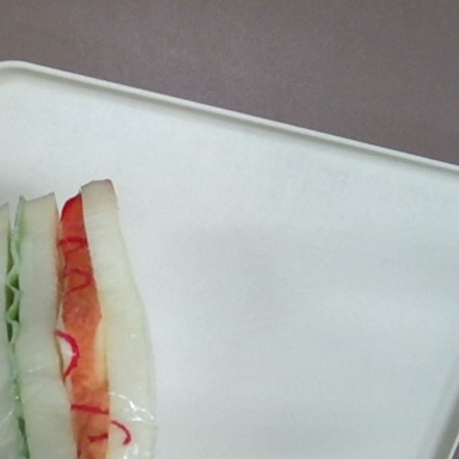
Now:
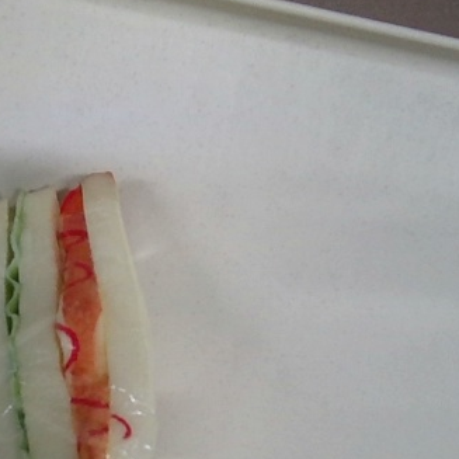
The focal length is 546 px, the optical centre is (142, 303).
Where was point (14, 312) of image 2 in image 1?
moved
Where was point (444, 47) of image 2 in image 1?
[336, 139]
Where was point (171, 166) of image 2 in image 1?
[172, 203]
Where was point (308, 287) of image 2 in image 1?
[253, 280]
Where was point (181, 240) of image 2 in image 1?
[176, 248]
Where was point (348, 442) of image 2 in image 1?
[278, 382]
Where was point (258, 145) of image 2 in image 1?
[225, 192]
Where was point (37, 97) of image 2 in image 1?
[95, 160]
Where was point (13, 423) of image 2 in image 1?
moved
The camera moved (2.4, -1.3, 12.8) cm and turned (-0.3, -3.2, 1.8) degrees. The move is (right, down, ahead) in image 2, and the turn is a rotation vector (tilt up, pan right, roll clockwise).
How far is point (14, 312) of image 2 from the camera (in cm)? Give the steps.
In image 1: it moved, so can't triangulate
Depth by eye ≈ 14.6 cm
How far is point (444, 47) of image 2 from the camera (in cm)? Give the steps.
In image 1: (336, 139)
Lens distortion: small
Without the rotation = (336, 139) rotated by (0.3, 3.2, -1.8) degrees = (366, 126)
Disparity in y = 126 − 47 = 79 px
Pixels from centre = 126 − 303 = -177 px
Depth = (focal length × move down − pixels from centre × move ahead) ÷ disparity = (546 × (-1.3) − (-177) × 12.8) ÷ 79 = (-709.8 − (-2265.6)) ÷ 79 = 1555.8 ÷ 79 = 19.7 cm
